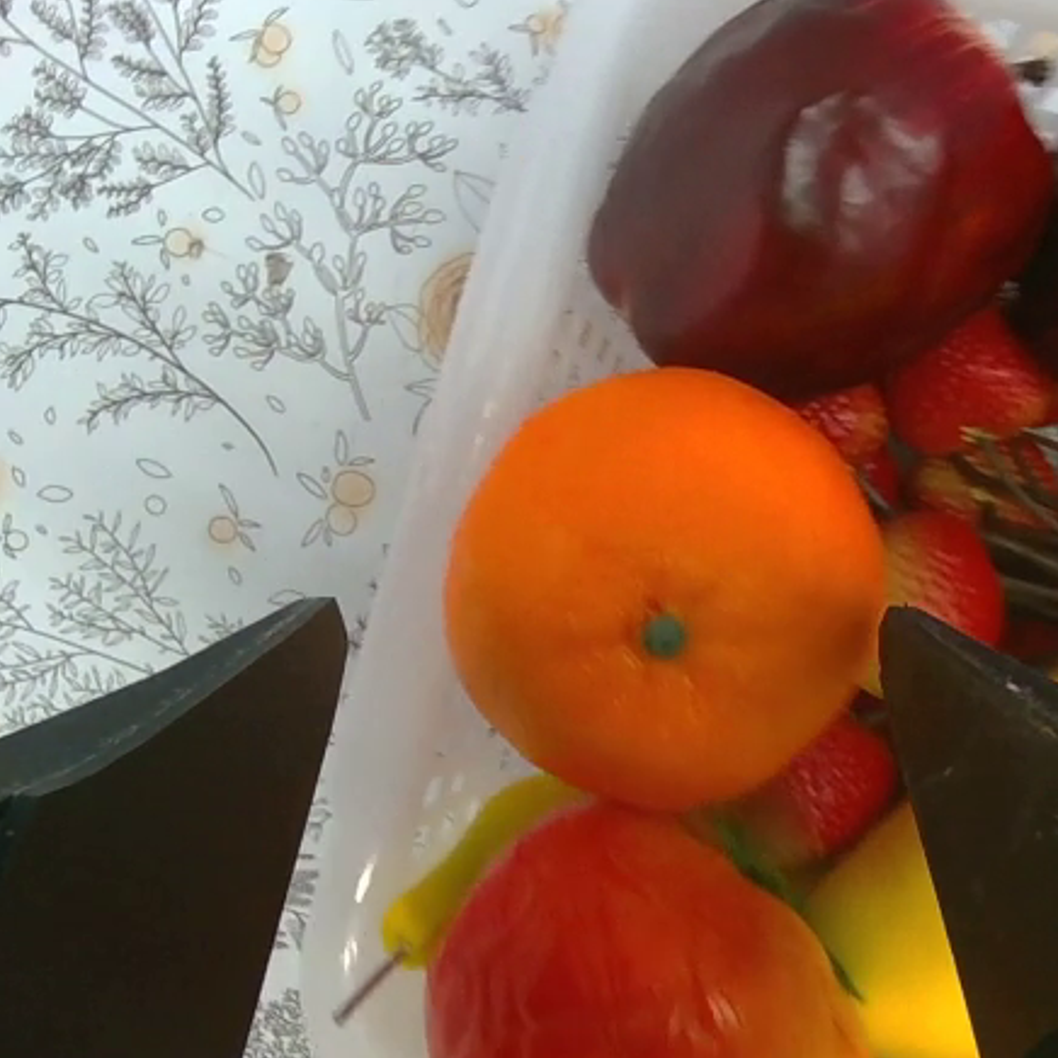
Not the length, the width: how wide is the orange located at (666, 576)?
Approximately 7.1 centimeters
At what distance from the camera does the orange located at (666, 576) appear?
Approximately 13.7 centimeters
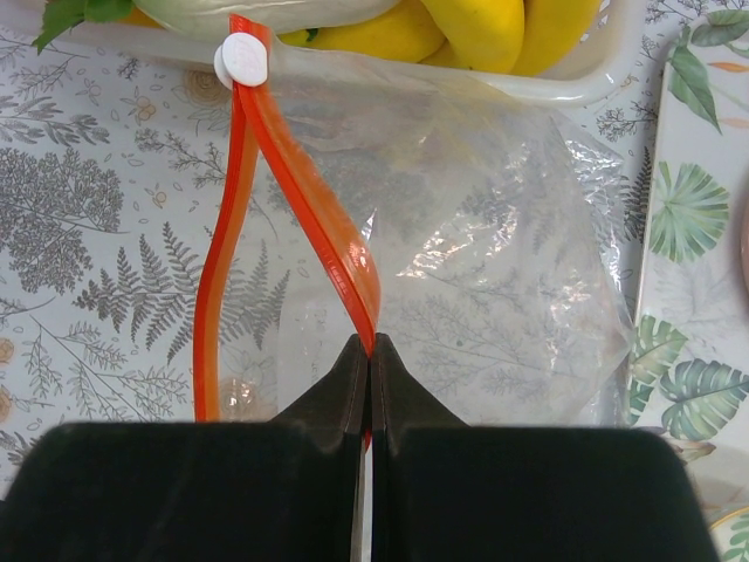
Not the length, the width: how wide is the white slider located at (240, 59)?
Approximately 1.5 centimeters
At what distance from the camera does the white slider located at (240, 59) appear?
Approximately 13.0 centimeters
